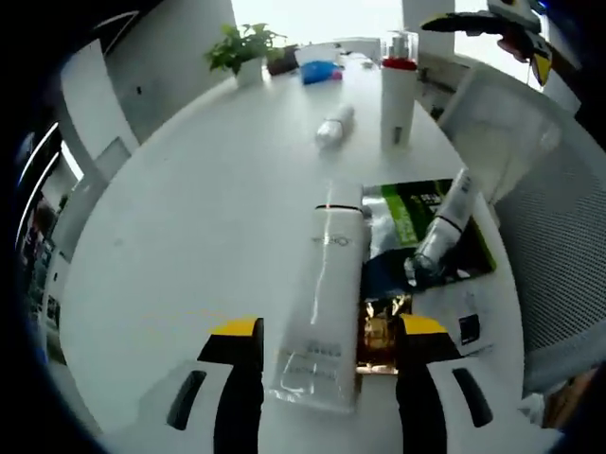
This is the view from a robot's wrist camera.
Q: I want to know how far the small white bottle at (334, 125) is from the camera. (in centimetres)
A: 25.3
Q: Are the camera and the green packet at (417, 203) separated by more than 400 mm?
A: No.
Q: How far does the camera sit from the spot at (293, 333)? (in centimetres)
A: 12.1
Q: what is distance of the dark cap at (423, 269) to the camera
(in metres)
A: 0.147
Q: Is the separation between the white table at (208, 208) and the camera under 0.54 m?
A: Yes.
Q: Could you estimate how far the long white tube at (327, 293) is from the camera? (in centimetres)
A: 13.1
